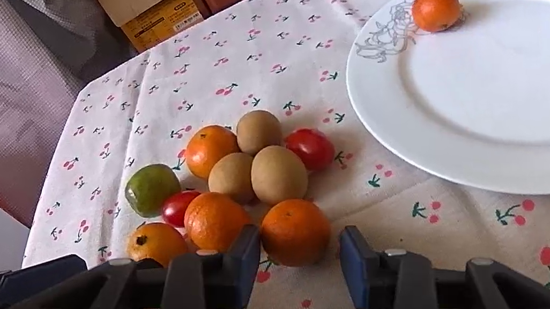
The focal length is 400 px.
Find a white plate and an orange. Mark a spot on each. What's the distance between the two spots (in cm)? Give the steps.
White plate: pixel (485, 103), depth ≈ 18.8 cm
Orange: pixel (295, 229), depth ≈ 13.8 cm
Difference in the image plane ≈ 10.9 cm
Depth difference = 18.8 − 13.8 = 5.0 cm
Total distance = √(difference in the image plane² + depth difference²) = √(10.9² + 5.0²) = 12.0 cm
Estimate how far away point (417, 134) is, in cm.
18.2
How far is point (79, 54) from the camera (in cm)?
49.1
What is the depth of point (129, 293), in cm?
7.9
